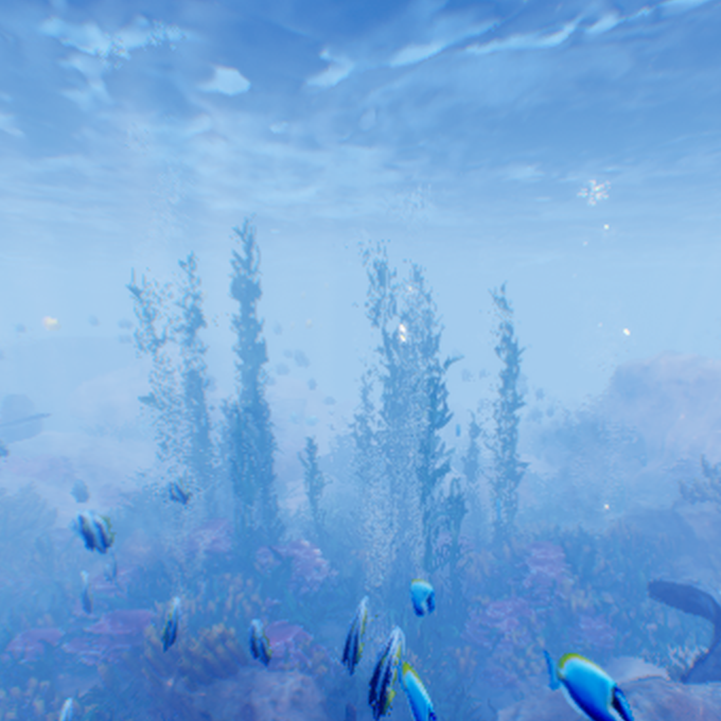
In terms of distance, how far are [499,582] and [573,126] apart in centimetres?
1441

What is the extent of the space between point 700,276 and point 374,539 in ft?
216

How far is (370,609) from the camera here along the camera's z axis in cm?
1495

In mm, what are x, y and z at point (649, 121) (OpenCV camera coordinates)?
(8940, -7109, 21433)

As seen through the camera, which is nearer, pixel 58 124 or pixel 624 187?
pixel 58 124

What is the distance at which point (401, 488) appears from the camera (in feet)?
60.2

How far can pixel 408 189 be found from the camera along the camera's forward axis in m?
31.0

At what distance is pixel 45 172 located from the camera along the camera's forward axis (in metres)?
28.5

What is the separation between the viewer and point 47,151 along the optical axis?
25.5 m

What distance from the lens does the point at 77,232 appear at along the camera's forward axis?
42.9 meters

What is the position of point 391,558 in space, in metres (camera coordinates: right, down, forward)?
(0.87, 5.43, 17.73)

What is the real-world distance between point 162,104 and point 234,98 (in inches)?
85.2

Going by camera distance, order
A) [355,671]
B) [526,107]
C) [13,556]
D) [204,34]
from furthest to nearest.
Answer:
[526,107], [13,556], [204,34], [355,671]

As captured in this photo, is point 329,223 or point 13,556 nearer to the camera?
point 13,556

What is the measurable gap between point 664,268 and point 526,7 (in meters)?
54.8

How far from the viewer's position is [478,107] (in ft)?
66.8

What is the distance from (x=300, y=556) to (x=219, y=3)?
1141 cm

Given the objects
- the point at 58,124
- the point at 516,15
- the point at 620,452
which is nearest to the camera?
the point at 516,15

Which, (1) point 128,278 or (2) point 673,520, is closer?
(2) point 673,520

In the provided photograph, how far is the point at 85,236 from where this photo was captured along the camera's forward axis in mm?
44517

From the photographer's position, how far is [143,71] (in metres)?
18.2

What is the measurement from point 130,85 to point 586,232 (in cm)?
3056

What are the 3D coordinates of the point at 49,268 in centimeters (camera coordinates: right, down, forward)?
(-2639, -727, 6248)
